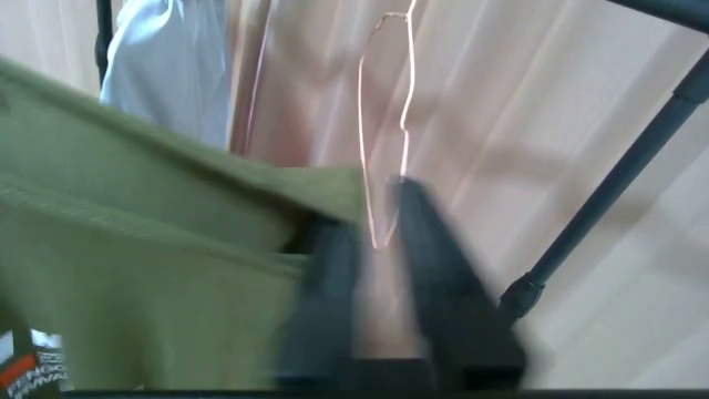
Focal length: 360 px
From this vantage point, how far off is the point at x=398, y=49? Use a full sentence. From where the picture was taken, the point at x=398, y=49 is about 58.3 centimetres away.
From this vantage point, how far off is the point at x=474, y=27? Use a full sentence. From where the picture was taken, the point at x=474, y=27 is about 53.2 centimetres away.
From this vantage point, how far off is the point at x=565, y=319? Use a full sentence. From where the picture was taken, the point at x=565, y=319 is about 79.5 centimetres away.
